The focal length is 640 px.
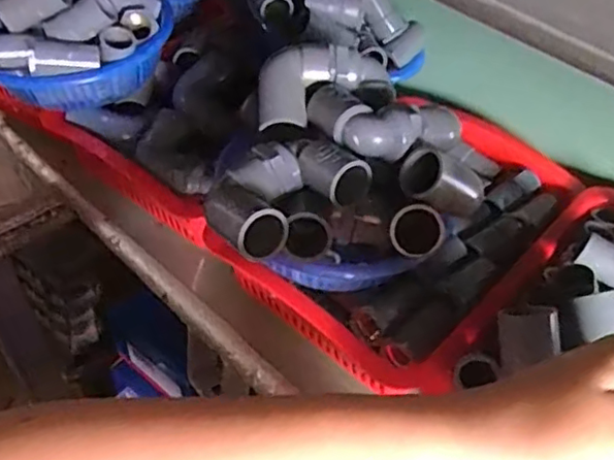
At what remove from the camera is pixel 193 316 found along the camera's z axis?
50.8 cm

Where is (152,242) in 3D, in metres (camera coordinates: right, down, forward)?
(-0.137, 0.011, 0.568)

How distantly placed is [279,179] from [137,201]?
20.3 cm

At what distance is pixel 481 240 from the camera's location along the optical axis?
1.640 feet

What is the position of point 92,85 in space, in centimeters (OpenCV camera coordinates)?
(-17.5, -11.9, 52.7)

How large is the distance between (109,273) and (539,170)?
1.869 feet

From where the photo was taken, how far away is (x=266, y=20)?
1.829ft

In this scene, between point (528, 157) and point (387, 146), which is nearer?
point (387, 146)

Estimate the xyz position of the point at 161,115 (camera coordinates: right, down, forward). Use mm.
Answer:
(-126, -100, 555)

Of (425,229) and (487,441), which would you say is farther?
(425,229)

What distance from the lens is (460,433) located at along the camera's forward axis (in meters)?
0.23

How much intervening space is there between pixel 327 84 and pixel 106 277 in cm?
54.0

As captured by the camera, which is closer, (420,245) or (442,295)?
(420,245)

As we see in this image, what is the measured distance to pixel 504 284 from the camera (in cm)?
46.1

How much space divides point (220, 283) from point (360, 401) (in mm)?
308

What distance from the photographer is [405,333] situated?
1.426 feet

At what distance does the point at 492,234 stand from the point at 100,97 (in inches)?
13.59

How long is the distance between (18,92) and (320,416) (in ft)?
1.42

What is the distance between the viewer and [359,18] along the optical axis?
1.806ft

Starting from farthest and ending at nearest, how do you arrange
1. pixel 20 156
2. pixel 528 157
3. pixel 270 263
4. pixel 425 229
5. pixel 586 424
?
pixel 20 156, pixel 528 157, pixel 270 263, pixel 425 229, pixel 586 424

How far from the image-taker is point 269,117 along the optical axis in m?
0.44

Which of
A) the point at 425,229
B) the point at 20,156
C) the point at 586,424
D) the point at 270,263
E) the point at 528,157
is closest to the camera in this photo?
the point at 586,424

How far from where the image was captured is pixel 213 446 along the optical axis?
25.0cm
